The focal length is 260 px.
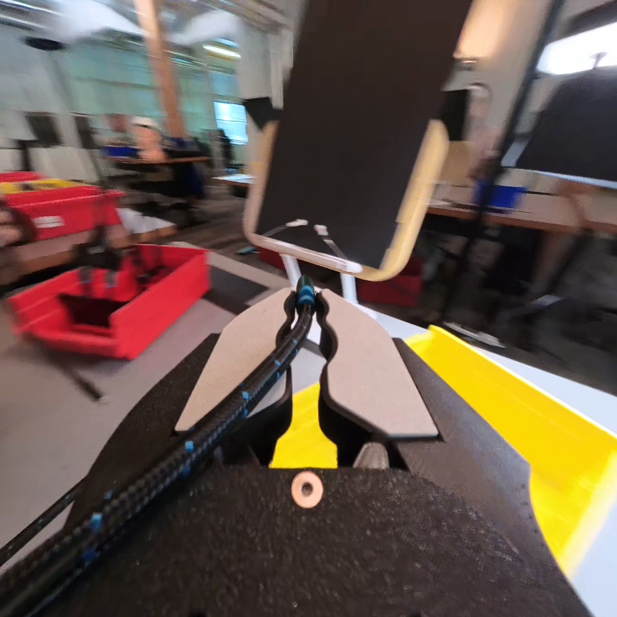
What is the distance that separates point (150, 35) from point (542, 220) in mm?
5009

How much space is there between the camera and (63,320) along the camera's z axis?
510 millimetres

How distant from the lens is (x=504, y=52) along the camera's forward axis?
425.4 cm

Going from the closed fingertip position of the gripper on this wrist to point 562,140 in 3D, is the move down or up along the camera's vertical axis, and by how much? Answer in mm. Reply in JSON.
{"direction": "up", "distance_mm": 133}

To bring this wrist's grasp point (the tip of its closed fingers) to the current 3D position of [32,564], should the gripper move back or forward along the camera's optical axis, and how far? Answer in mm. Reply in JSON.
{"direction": "back", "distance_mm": 102}

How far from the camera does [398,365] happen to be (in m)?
0.083

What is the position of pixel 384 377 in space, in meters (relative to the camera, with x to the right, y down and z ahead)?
(0.023, 0.021, 0.079)

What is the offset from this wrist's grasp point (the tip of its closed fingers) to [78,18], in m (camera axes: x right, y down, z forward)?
(-3.627, -4.569, 3.945)

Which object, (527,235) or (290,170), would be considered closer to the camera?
(290,170)

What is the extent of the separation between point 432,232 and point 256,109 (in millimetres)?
1538

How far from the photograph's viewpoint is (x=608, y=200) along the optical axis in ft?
4.715

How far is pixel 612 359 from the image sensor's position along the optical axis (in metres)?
1.451

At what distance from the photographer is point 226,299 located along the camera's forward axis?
0.629 metres

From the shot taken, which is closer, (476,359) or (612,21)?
(612,21)

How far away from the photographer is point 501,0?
404.0 cm

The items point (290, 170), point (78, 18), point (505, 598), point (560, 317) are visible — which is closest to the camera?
point (505, 598)

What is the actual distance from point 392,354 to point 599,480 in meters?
0.294

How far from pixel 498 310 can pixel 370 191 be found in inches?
69.40

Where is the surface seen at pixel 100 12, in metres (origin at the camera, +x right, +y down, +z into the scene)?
(-3.092, -4.408, 3.853)

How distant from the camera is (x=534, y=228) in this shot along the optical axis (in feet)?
4.002

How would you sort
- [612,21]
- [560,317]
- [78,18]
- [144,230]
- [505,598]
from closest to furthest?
[505,598]
[612,21]
[144,230]
[560,317]
[78,18]

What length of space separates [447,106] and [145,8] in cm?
442.4

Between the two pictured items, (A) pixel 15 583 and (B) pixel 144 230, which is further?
(B) pixel 144 230

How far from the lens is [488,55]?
4.381 m

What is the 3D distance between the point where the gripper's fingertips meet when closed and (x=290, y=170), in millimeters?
411

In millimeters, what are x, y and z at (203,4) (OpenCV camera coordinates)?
(-1411, -4106, 3491)

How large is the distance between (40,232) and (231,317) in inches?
28.54
